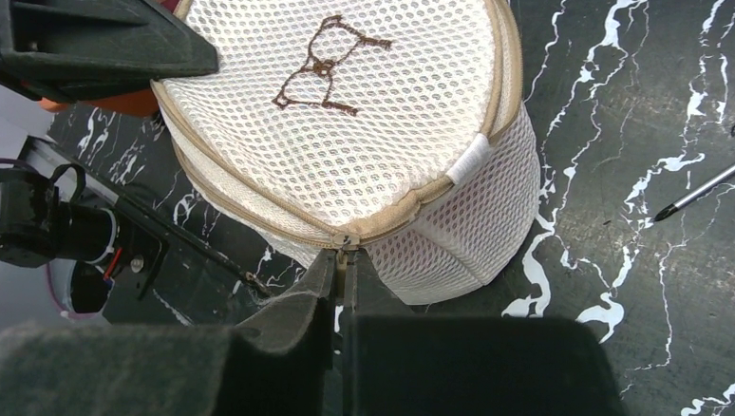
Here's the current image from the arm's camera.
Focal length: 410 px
- Of the spot at [701, 206] and the spot at [202, 220], which is a longer way from the camera? Reply in plain English.
- Farther: the spot at [202, 220]
- Of the spot at [544, 239] and the spot at [194, 15], which is a longer way from the camera? Reply in plain English.
- Farther: the spot at [544, 239]
- Tell me how far it is between the spot at [544, 239] and the spot at [308, 66]. Answer in inches. Reply in plain English.
- The distance is about 7.4 inches.
- Give an estimate of the distance between the spot at [701, 206] and the spot at [194, 15]. Answer in inches. Reply in plain English.
- About 11.6 inches, straight-line.
- Estimate the camera's range to the spot at [260, 170]. Answer in inches. Reply in plain English.
- That's 6.5 inches.
- Determine the distance from the spot at [368, 130] to the spot at [202, 220]. Answer in inches. Reply in plain English.
- Just about 12.3 inches.
- What depth would a depth sensor at the camera report for the spot at [368, 130] (inches)? Reply in plain English.
- Its depth is about 6.5 inches.
- In this picture, how far from the camera is the spot at [308, 66] (inches)? Reply in plain English.
- The spot at [308, 66] sits about 7.2 inches away.
